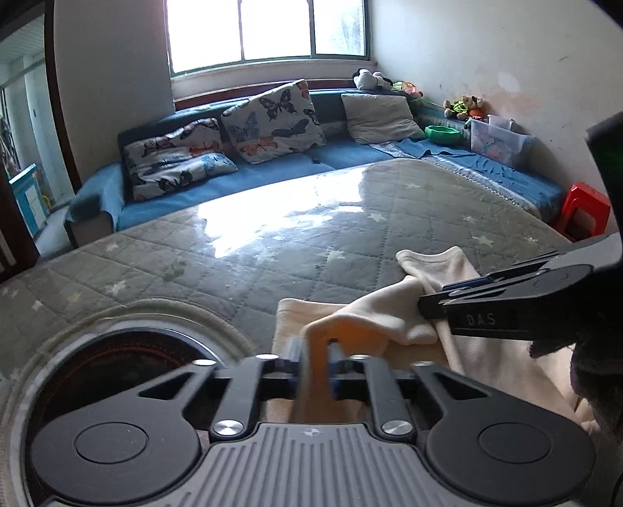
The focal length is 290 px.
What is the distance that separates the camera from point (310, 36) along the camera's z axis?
2119mm

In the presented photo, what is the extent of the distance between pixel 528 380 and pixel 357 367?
0.16 metres

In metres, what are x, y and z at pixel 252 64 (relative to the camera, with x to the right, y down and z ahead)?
(-0.533, -1.830, 2.018)

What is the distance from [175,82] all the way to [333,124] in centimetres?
139.2

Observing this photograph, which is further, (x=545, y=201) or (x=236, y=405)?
(x=545, y=201)

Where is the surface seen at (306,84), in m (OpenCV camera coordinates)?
(-0.050, -1.256, 1.629)

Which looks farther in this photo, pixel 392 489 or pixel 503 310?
pixel 503 310

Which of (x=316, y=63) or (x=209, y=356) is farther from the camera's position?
(x=316, y=63)

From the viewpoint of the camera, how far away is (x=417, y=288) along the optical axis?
0.694 ft

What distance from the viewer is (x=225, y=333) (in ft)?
0.75

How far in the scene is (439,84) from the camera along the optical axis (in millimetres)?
1923

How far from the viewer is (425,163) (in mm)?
539

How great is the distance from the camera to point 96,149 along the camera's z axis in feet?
4.46

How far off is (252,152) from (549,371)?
1752mm

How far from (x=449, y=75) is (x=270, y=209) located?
2.40 meters

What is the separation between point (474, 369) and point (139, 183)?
64.85 inches

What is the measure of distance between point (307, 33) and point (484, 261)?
2.96 meters

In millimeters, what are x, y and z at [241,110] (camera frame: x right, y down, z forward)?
(-442, -1007, 1547)

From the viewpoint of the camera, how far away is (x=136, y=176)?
1.33 metres

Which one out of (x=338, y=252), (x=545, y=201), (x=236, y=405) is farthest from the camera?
(x=545, y=201)

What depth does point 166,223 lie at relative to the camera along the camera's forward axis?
380 mm

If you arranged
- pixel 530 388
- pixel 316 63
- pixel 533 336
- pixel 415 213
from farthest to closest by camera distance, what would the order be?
pixel 316 63, pixel 415 213, pixel 530 388, pixel 533 336

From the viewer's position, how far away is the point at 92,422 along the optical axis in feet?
0.17
